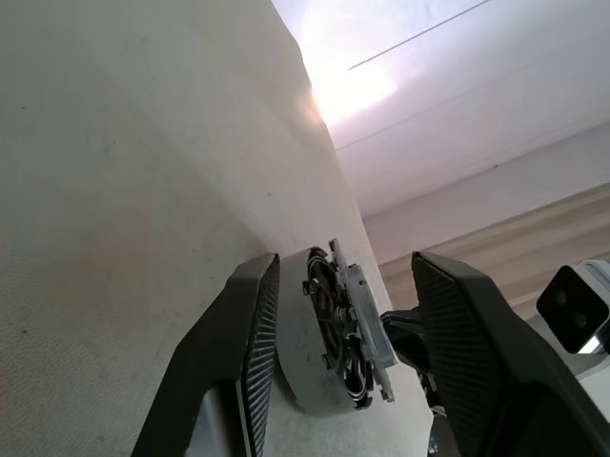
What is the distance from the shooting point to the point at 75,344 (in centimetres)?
10.6

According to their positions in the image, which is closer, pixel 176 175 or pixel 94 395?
pixel 94 395

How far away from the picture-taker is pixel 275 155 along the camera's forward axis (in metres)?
0.354

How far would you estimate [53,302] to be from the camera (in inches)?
4.10

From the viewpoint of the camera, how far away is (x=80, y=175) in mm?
128

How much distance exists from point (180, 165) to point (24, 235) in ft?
0.328

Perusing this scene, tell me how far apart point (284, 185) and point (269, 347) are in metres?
0.268

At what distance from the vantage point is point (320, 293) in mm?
210

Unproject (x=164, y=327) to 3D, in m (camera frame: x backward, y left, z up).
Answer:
(-0.142, 0.052, -0.036)

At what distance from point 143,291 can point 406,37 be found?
3.902 feet

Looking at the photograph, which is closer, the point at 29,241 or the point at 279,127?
the point at 29,241

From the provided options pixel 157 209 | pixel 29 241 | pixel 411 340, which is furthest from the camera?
pixel 411 340

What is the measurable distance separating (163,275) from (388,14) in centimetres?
110.4

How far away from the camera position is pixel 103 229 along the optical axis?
13.0 centimetres

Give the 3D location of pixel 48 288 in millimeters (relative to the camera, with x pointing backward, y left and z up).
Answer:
(-104, 71, -16)

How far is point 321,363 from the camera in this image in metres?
0.194

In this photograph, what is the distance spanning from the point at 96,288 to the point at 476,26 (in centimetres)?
124.3

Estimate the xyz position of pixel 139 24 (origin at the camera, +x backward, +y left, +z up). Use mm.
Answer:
(-206, 90, 115)

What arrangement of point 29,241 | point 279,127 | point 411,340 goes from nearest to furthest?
point 29,241, point 411,340, point 279,127

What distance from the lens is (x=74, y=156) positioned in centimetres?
12.9

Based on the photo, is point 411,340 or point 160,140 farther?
point 411,340

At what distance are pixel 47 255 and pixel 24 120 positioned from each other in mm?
44

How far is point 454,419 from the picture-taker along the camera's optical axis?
7.8 centimetres
